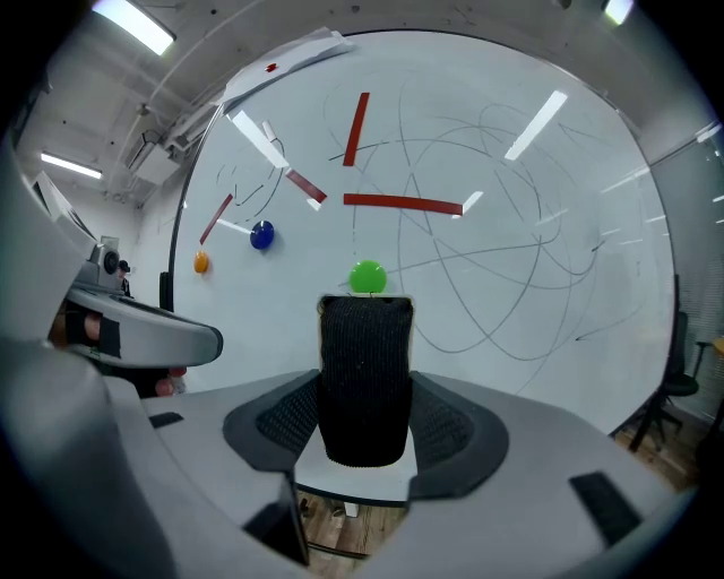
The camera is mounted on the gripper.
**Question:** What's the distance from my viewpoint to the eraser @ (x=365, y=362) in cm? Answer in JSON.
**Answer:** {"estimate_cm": 9.4}

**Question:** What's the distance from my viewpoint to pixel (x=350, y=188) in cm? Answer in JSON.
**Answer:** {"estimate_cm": 14.5}

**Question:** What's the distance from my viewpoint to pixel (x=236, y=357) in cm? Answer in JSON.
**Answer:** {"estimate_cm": 16.4}

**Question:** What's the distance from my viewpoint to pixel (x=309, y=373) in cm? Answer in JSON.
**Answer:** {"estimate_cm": 10.0}

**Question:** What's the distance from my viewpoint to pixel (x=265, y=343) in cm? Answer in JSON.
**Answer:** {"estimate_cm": 15.7}

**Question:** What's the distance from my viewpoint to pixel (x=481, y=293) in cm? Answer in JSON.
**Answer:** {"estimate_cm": 12.5}

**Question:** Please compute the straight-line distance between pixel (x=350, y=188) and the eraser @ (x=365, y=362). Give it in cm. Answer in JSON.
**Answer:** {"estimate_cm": 14.6}

